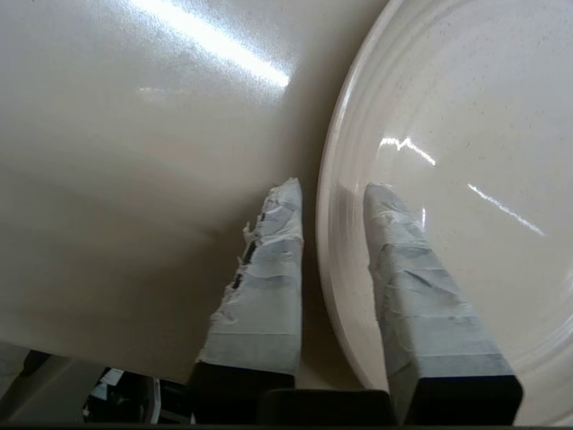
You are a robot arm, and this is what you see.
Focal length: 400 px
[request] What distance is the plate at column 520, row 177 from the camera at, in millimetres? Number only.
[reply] 182
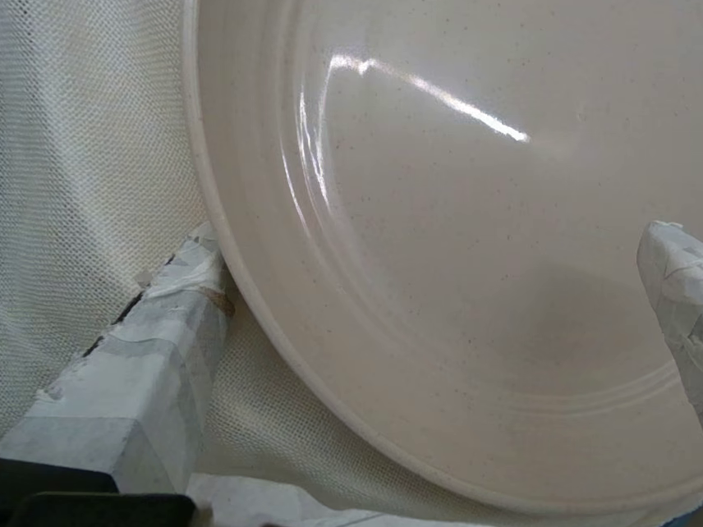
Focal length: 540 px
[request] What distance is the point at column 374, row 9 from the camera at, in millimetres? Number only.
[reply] 133
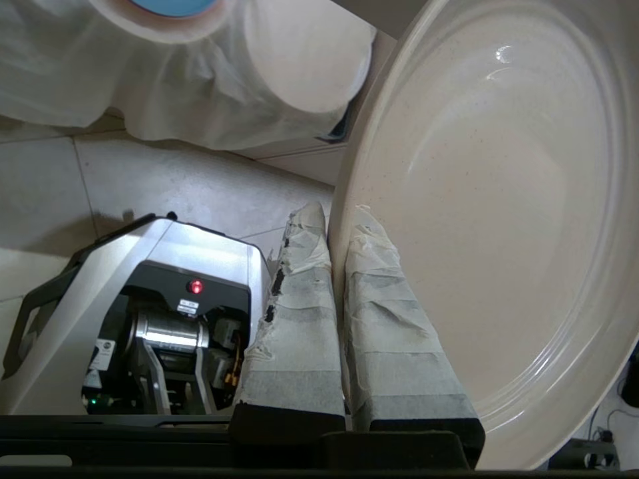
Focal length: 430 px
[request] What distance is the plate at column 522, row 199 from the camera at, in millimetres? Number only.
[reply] 186
